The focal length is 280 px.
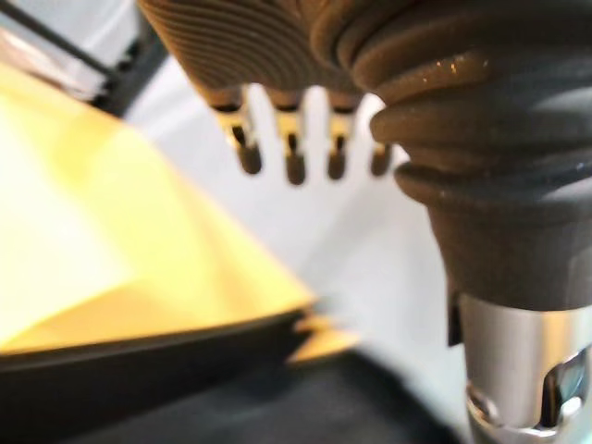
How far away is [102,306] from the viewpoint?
84 millimetres

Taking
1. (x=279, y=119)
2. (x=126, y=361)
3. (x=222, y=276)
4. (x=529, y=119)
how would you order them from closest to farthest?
(x=529, y=119) → (x=126, y=361) → (x=279, y=119) → (x=222, y=276)

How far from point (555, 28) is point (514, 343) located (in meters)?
0.062

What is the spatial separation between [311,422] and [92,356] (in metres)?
0.096

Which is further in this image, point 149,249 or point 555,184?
point 149,249

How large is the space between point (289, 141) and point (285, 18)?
2.68 inches

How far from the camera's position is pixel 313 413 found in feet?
0.427

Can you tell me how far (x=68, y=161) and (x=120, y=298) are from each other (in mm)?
117

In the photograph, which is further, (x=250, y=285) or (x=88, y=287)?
(x=250, y=285)

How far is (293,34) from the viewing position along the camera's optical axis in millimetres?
74

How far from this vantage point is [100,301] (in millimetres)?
85

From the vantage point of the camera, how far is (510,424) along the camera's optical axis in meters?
0.067

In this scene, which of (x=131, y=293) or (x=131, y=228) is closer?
(x=131, y=293)

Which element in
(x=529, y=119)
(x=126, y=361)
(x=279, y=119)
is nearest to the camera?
(x=529, y=119)

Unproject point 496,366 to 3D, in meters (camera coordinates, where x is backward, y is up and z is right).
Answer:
(-0.065, -0.032, 0.045)

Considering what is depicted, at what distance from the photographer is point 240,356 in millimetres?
115

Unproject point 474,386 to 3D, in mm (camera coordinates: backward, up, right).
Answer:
(-71, -40, 43)

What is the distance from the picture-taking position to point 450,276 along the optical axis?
3.02 inches

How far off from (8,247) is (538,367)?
0.147 m

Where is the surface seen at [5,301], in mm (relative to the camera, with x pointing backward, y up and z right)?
(-67, -17, -73)

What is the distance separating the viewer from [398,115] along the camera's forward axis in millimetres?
68

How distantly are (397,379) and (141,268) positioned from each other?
185mm

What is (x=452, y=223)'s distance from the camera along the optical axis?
6.7cm
